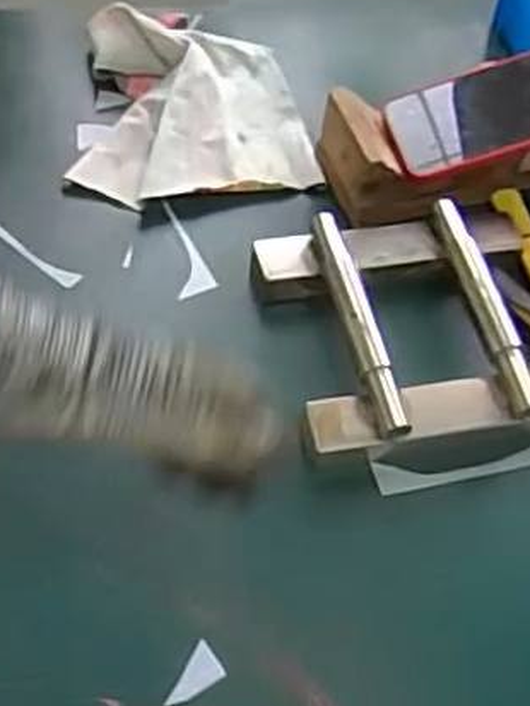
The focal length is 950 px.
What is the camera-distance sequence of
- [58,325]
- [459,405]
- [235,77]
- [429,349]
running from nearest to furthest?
[58,325]
[459,405]
[429,349]
[235,77]

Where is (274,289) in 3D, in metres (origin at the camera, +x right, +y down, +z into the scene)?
(0.006, -0.044, 0.681)

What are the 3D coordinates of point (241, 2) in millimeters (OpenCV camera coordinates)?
(-22, -321, 909)

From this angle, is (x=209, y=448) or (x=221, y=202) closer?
(x=209, y=448)

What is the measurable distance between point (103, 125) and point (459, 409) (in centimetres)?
35.9

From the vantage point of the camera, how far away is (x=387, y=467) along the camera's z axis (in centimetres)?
61.4

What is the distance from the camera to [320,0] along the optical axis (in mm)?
913

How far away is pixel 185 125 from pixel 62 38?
14.7 centimetres

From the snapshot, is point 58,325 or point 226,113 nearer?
point 58,325

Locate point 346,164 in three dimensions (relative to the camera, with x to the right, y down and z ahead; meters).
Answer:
(0.060, -0.140, 0.734)

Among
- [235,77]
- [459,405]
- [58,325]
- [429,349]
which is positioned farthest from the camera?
[235,77]

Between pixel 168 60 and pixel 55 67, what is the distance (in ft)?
0.326

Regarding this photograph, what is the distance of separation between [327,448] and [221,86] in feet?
1.101

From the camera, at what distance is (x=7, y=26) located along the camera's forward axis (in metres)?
0.806

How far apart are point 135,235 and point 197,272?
6.0cm

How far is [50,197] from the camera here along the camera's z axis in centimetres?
73.1

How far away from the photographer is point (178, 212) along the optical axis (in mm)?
721

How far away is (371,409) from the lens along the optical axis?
0.612 meters

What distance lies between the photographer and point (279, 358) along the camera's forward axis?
667 millimetres

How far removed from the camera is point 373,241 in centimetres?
70.6

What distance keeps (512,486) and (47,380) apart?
39.2 centimetres

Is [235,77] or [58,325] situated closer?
[58,325]

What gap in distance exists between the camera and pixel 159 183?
2.369ft
